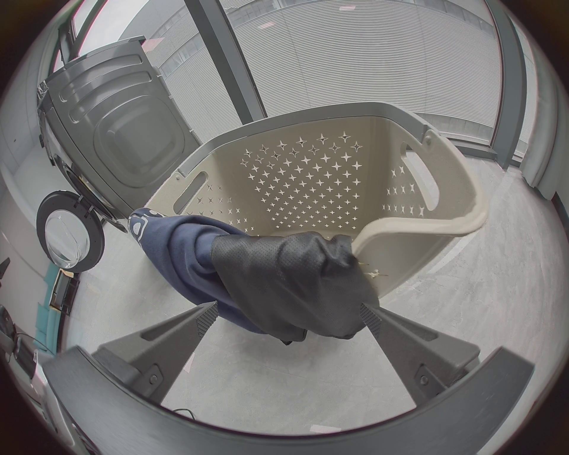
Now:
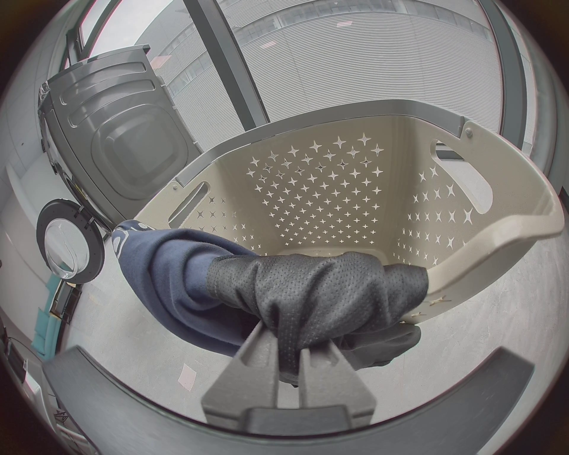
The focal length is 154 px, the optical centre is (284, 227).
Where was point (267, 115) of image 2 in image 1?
[262, 101]
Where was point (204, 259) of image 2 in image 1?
[209, 237]
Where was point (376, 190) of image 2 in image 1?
[356, 181]
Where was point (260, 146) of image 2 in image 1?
[252, 140]
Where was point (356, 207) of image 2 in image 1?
[339, 196]
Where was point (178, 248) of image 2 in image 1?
[189, 229]
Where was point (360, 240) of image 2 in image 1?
[343, 226]
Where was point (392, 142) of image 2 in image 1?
[370, 140]
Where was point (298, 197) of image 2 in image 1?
[286, 185]
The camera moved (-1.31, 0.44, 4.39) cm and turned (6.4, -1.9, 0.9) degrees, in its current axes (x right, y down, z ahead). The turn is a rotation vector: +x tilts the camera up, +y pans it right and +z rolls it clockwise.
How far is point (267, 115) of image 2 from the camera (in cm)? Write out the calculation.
Same point in image 1: (262, 101)
Lens distortion: too large to triangulate
Depth by eye ~ 70.7 cm
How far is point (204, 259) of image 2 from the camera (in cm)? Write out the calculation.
Same point in image 1: (209, 237)
Lens distortion: too large to triangulate
Depth by eye ~ 9.3 cm
